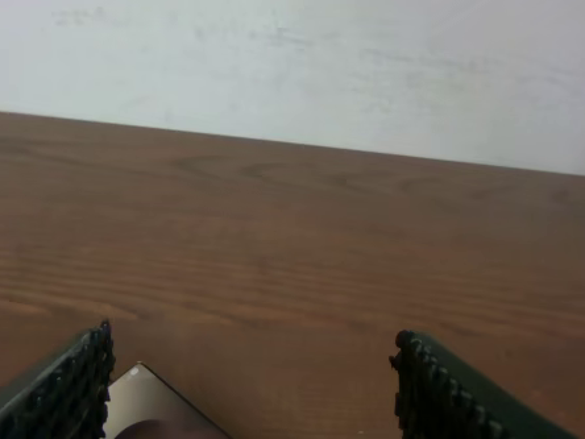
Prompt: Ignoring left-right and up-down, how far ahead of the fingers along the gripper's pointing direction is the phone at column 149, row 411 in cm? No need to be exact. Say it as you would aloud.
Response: nine centimetres

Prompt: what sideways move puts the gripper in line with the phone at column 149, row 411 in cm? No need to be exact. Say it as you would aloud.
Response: left: seven centimetres

